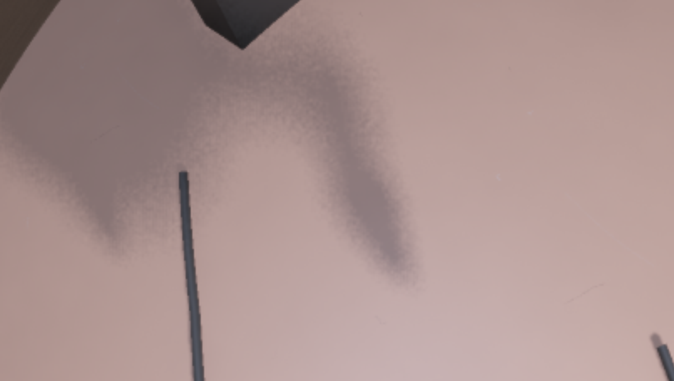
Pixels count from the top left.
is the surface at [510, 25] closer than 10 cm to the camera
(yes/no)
no
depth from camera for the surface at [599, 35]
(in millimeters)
about 214 mm
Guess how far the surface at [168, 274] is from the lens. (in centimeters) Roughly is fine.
about 20 cm
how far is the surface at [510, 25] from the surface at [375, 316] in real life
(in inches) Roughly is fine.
about 6 in
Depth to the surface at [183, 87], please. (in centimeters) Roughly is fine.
about 24 cm
